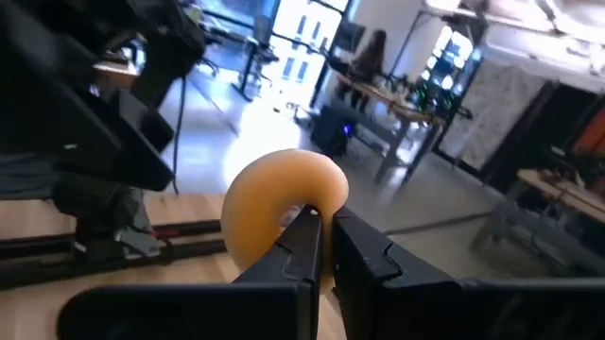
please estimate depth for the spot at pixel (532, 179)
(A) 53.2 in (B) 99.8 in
B
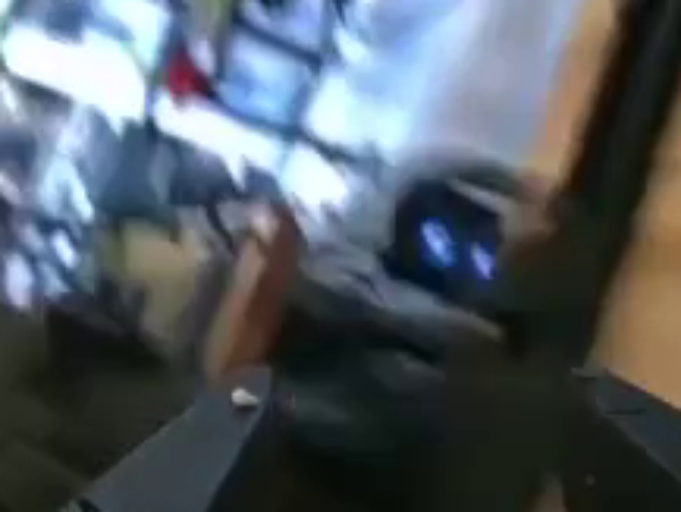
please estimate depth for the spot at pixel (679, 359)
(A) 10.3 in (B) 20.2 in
B
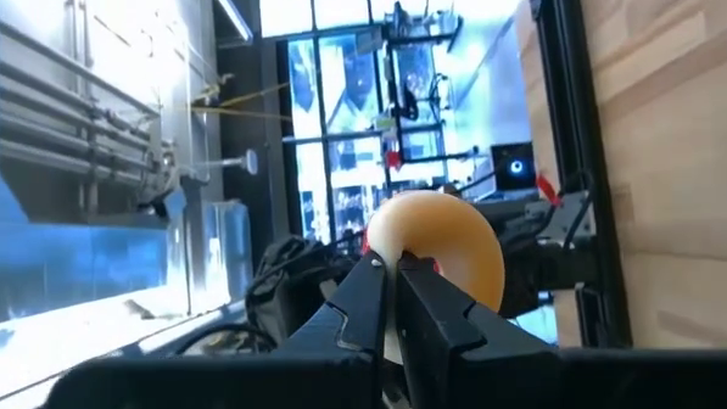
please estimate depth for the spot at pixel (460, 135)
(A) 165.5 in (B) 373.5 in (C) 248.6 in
A
